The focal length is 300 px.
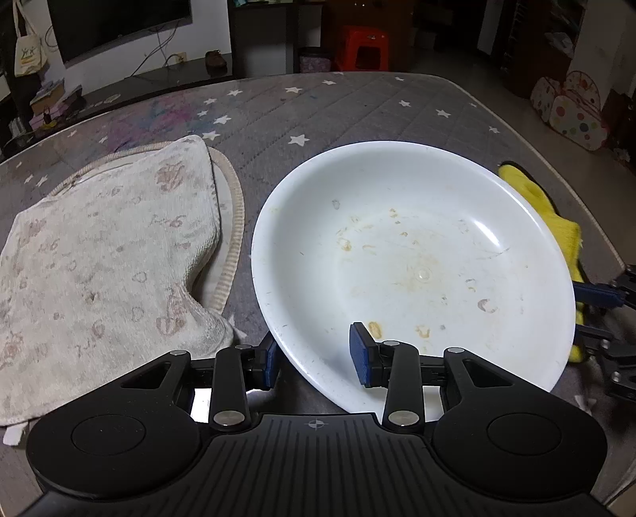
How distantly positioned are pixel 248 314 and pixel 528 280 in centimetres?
19.7

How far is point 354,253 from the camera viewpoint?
0.21m

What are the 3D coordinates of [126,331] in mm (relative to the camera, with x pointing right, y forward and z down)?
(-132, 173, 48)

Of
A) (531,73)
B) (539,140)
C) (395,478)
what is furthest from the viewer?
(531,73)

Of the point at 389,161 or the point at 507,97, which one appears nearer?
the point at 389,161

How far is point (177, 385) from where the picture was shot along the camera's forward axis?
0.243ft

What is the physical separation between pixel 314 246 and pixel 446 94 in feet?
1.41

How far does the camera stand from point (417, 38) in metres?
2.94

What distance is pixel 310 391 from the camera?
15.6 cm

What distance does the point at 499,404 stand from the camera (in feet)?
0.18

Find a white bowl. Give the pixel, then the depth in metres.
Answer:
(417, 259), 0.206 metres

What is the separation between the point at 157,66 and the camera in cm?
157.8

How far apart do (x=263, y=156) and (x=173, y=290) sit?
163 millimetres

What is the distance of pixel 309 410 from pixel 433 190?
0.19 metres

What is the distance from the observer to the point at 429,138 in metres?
0.32

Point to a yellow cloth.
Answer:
[557, 227]

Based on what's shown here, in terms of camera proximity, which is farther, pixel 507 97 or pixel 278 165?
pixel 507 97

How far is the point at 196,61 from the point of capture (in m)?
1.60

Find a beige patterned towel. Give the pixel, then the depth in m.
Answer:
[99,255], 0.209 m

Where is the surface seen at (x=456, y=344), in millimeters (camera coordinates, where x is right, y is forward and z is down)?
(85, 162, 50)
